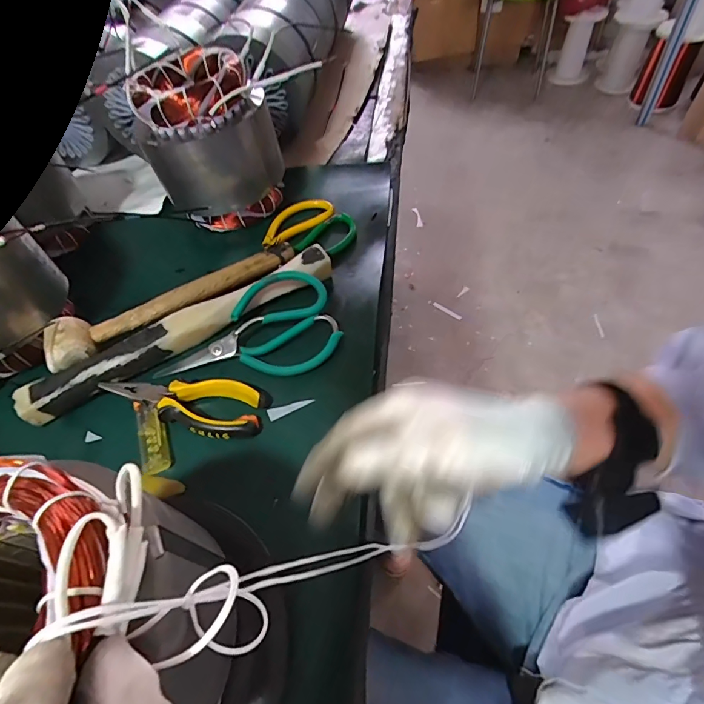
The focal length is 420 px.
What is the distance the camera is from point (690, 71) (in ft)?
5.529

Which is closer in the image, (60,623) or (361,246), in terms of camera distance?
(60,623)

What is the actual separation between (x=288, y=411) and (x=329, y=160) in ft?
1.353

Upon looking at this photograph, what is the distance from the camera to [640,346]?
4.571 feet

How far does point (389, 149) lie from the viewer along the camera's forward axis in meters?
0.648

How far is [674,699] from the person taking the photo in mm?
232

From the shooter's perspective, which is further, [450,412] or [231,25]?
[231,25]

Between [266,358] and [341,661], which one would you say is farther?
[266,358]

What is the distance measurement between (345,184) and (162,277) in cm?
27.9

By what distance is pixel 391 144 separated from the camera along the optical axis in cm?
65.4

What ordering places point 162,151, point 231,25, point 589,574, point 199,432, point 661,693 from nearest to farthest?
point 661,693, point 199,432, point 589,574, point 162,151, point 231,25

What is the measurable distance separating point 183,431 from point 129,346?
10.5cm

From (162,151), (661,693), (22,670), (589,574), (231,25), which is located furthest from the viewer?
(231,25)

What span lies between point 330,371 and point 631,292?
151.1cm

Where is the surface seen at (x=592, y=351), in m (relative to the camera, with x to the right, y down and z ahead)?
(0.796, -0.001, 1.384)

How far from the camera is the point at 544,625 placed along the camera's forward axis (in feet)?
1.327

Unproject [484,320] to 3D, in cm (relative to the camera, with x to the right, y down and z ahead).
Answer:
(47.0, -11.0, 147.9)

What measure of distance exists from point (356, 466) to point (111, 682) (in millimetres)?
155

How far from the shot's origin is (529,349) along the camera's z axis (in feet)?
4.434

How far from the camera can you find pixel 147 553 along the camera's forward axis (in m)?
0.184

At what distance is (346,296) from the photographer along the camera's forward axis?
1.479 ft

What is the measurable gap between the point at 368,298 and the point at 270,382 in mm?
139

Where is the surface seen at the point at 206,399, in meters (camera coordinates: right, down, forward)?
(-0.136, 0.044, 0.388)
